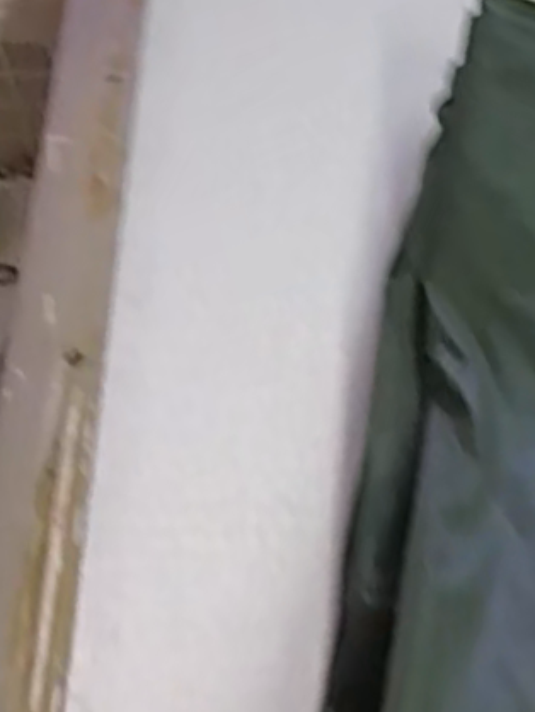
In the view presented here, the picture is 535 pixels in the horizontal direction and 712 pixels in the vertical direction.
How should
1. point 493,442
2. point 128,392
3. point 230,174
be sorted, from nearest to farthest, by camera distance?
point 493,442, point 128,392, point 230,174

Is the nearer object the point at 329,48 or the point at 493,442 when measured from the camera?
the point at 493,442

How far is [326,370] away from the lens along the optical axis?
1.732 ft

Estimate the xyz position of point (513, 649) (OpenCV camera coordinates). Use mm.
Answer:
(85, 98, 387)

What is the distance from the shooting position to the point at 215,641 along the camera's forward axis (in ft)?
1.525

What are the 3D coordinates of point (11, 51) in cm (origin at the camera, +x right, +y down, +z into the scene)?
(-31.9, -37.6, 129.3)

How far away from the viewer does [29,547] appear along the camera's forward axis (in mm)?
490

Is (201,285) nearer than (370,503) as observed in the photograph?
No

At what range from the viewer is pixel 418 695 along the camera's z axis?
1.220 ft

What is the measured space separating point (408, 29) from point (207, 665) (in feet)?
1.234

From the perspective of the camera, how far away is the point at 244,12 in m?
0.626

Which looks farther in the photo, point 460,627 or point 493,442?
point 493,442

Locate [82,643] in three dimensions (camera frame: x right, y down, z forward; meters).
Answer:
(-0.075, 0.114, 0.468)

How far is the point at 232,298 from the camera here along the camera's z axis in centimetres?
55.0

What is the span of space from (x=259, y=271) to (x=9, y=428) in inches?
5.67

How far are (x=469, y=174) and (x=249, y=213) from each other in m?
0.134

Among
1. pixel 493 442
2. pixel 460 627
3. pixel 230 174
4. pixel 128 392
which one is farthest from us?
pixel 230 174

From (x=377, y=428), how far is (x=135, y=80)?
0.834 feet

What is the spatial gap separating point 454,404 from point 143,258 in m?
0.192

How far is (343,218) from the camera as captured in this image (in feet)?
1.876

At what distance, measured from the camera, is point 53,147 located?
58.9 cm

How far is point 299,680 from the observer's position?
450mm

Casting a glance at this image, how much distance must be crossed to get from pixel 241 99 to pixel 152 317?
14.5cm
